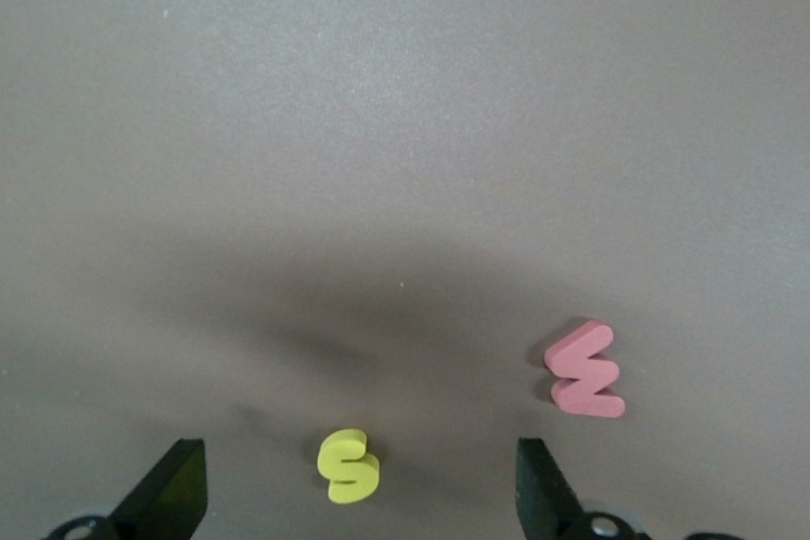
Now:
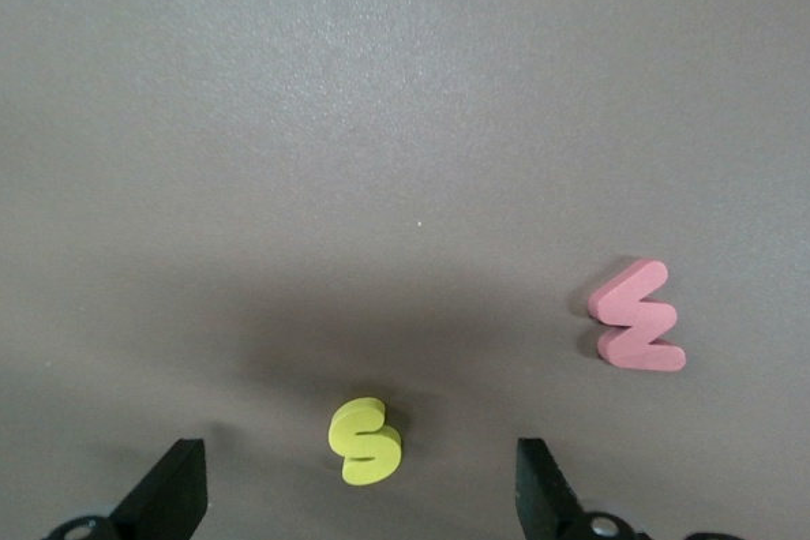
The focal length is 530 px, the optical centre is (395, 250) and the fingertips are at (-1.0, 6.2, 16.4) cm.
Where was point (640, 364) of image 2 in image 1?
[585, 411]
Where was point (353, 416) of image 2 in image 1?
[339, 447]
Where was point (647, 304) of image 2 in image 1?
[594, 361]
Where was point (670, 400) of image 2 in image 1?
[610, 440]
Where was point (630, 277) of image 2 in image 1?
[581, 337]
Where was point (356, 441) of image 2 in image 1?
[341, 467]
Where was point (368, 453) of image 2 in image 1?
[351, 477]
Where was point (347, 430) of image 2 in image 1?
[333, 458]
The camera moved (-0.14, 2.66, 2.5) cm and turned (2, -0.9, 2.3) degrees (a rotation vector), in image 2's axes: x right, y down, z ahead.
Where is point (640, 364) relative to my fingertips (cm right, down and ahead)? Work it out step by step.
In image 1: (585, 411)
Lens distortion: small
Corrected for the turn = (585, 411) rotated by (-2, 0.9, -2.3) degrees = (603, 424)
Parallax in y = 424 - 364 = 60 px
Pixels from centre = 424 - 250 = 174 px
Depth = (focal length · move down - pixels from centre · move ahead) / parallax = (530 · 2.66 - 174 · 2.5) / 60 = (1409.8 - 435) / 60 = 974.8 / 60 = 16.2 cm
Right of the camera = (x - centre x) · depth / focal length = (640 - 395) · 16.2 / 530 = 7.5 cm
Down from the camera = (y - centre y) · depth / focal length = (364 - 250) · 16.2 / 530 = 3.5 cm
From the fingertips = (right, down, depth) - fingertips = (7.5, 3.5, 16.2) - (-1.0, 6.2, 16.4) = (8.5, -2.7, -0.2) cm
Would the fingertips close on that exact spot? no
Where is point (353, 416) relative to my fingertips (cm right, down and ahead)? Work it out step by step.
In image 1: (339, 447)
Lens distortion: small
Corrected for the turn = (339, 447) rotated by (-2, 0.9, -2.3) degrees = (355, 470)
Parallax in y = 470 - 416 = 54 px
Pixels from centre = 470 - 250 = 220 px
Depth = (focal length · move down - pixels from centre · move ahead) / parallax = (530 · 2.66 - 220 · 2.5) / 54 = (1409.8 - 550) / 54 = 859.8 / 54 = 15.9 cm
Right of the camera = (x - centre x) · depth / focal length = (353 - 395) · 15.9 / 530 = -1.3 cm
Down from the camera = (y - centre y) · depth / focal length = (416 - 250) · 15.9 / 530 = 5.0 cm
From the fingertips = (right, down, depth) - fingertips = (-1.3, 5.0, 15.9) - (-1.0, 6.2, 16.4) = (-0.3, -1.2, -0.5) cm
Would the fingertips close on that exact spot? maybe
